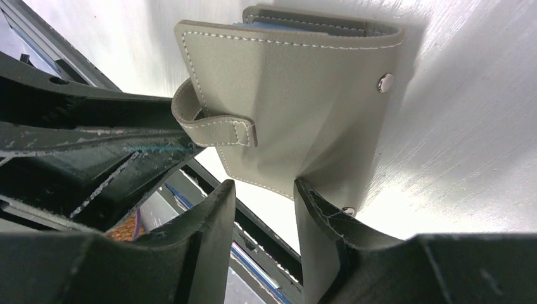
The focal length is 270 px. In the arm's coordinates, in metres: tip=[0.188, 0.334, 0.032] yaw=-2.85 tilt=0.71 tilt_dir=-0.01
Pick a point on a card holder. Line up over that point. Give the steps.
Card holder: at (280, 101)
Going straight down, the gripper lands at: (272, 176)
Gap right in the image: about 0.010 m
Gap up in the image: about 0.055 m
Image right, in the arm's axes = (cos(yaw), sin(yaw)) = (cos(-2.85), sin(-2.85)) = (-0.958, -0.287)
Image up, in the arm's axes = (-sin(yaw), cos(yaw)) = (0.287, -0.958)
Move = gap right * image right + gap up * image up = 0.010 * (-0.958, -0.287) + 0.055 * (0.287, -0.958) = (0.006, -0.056) m
Goal = tip + move = (0.188, 0.334) + (0.006, -0.056) = (0.194, 0.278) m
Distance to move = sqrt(0.006^2 + (-0.056)^2) = 0.056 m
Lined up already (within 0.02 m)? 0.056 >= 0.02, so no
